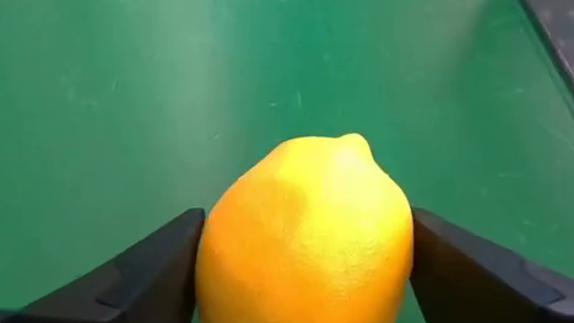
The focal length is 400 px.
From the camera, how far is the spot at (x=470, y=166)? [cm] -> Looks like 15.2 cm.
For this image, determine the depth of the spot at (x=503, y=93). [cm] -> The camera is 17.1 cm from the spot at (x=503, y=93).
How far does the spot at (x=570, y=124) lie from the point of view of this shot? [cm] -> Around 16.6 cm.
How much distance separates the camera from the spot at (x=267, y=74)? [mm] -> It's about 166 mm away.
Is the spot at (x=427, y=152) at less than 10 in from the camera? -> yes
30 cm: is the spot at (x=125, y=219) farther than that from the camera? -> no
